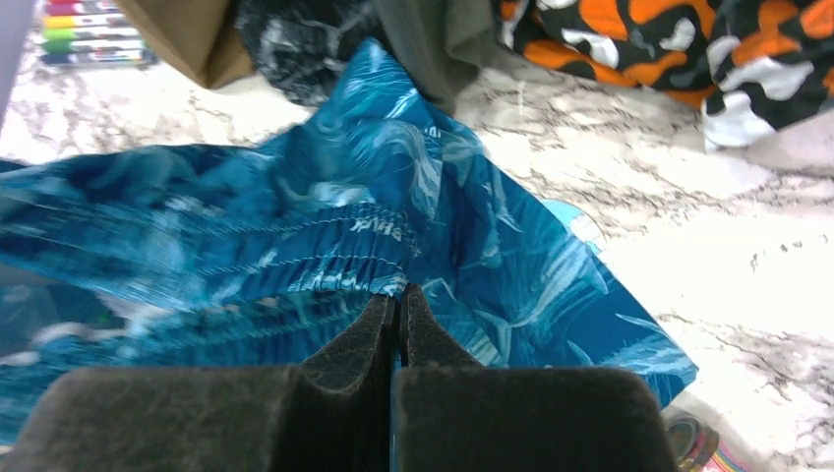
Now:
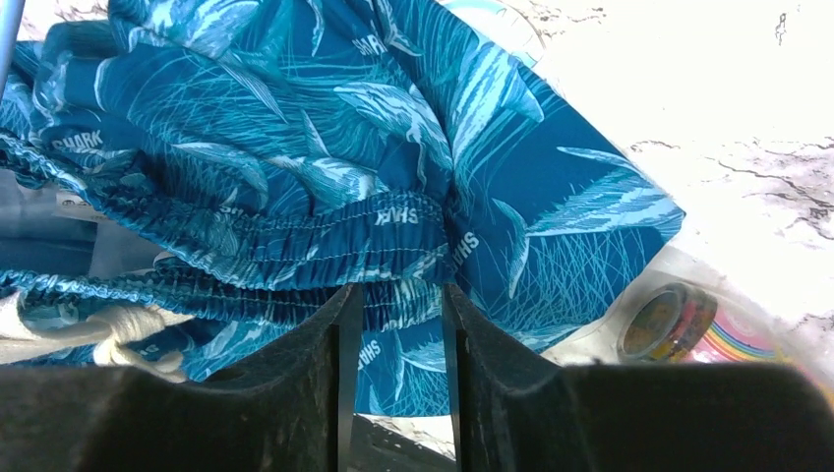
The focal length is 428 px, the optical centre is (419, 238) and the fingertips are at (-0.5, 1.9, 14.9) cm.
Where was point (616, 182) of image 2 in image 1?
[653, 342]
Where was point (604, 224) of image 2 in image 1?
[644, 369]
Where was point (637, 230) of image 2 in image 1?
[667, 376]
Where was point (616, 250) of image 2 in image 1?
[651, 388]
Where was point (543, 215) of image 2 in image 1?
[605, 359]
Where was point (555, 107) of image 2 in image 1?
[615, 286]
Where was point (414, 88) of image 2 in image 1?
[513, 251]
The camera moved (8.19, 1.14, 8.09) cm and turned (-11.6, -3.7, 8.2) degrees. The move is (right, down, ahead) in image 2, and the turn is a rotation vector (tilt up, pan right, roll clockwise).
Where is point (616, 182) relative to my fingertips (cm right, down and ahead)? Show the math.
Match in image 1: (653, 342)
Lens distortion: small
With the camera's turn undone = (653, 342) rotated by (11.6, 3.7, -8.2) degrees = (692, 219)
Shift in x = 692 - 616 = 76 px
Pixels from centre = 692 - 419 = 273 px
Depth = (focal length * move right - pixels from centre * move ahead) / shift = (428 * 8.19 - 273 * 8.09) / 76 = (3505.32 - 2208.57) / 76 = 1296.75 / 76 = 17.1 cm
Right of the camera = (x - centre x) * depth / focal length = (616 - 419) * 17.1 / 428 = 7.9 cm
Down from the camera = (y - centre y) * depth / focal length = (182 - 238) * 17.1 / 428 = -2.2 cm
From the fingertips = (right, down, depth) - fingertips = (7.9, -2.2, 17.1) - (-0.5, 1.9, 14.9) = (8.4, -4.1, 2.2) cm
Would the fingertips close on that exact spot? no
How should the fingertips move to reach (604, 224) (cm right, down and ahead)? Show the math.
Match in image 1: (644, 369)
Lens distortion: small
With the camera's turn undone = (644, 369) rotated by (11.6, 3.7, -8.2) degrees = (683, 247)
Shift in x = 683 - 604 = 79 px
Pixels from centre = 683 - 419 = 264 px
Depth = (focal length * move right - pixels from centre * move ahead) / shift = (428 * 8.19 - 264 * 8.09) / 79 = (3505.32 - 2135.76) / 79 = 1369.56 / 79 = 17.3 cm
Right of the camera = (x - centre x) * depth / focal length = (604 - 419) * 17.3 / 428 = 7.5 cm
Down from the camera = (y - centre y) * depth / focal length = (224 - 238) * 17.3 / 428 = -0.6 cm
From the fingertips = (right, down, depth) - fingertips = (7.5, -0.6, 17.3) - (-0.5, 1.9, 14.9) = (8.0, -2.5, 2.4) cm
Would the fingertips close on that exact spot? no
